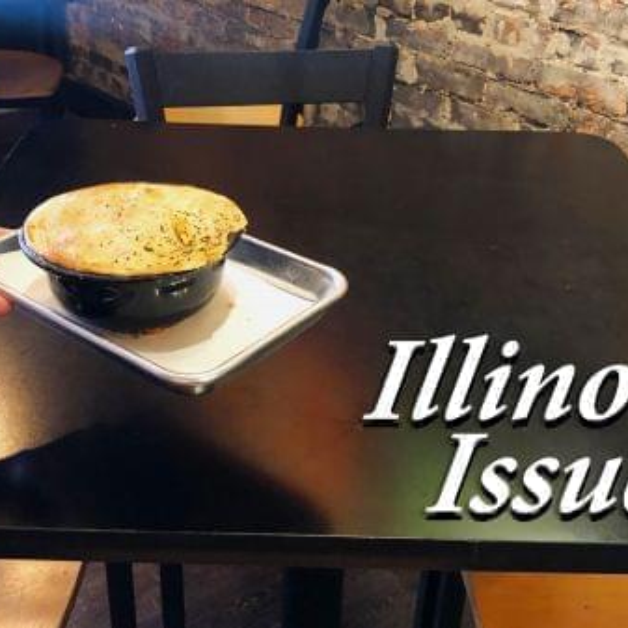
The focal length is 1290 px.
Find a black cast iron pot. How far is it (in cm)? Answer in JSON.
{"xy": [131, 293], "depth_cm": 102.6}
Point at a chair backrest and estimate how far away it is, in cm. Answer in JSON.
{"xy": [263, 79], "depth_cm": 187.4}
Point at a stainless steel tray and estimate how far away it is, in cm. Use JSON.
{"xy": [205, 334], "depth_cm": 106.1}
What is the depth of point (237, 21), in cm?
312.1
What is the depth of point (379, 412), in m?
1.059
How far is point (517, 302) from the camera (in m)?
1.235
